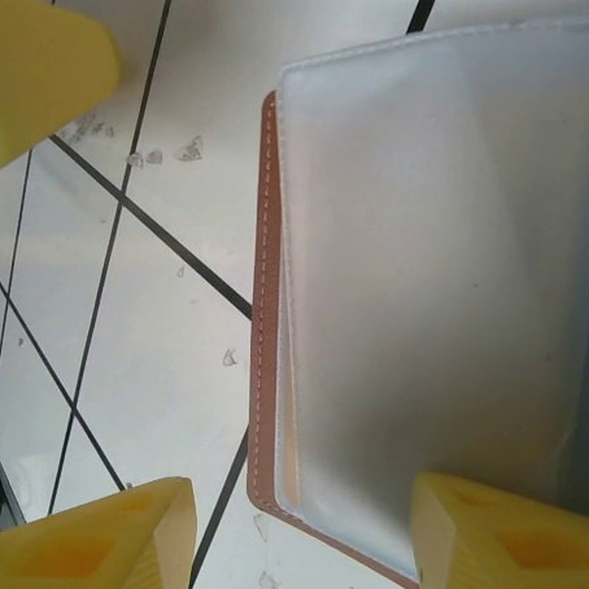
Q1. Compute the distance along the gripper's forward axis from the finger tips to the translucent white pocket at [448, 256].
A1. 12 millimetres

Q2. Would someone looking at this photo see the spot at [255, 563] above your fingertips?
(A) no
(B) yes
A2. A

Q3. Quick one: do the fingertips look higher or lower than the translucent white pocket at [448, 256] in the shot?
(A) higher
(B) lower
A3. B

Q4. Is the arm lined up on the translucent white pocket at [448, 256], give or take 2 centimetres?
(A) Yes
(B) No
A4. B

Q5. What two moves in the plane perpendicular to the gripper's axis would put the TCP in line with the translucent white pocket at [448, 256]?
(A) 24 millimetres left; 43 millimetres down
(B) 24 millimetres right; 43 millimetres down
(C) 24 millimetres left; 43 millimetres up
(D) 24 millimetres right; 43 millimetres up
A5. D

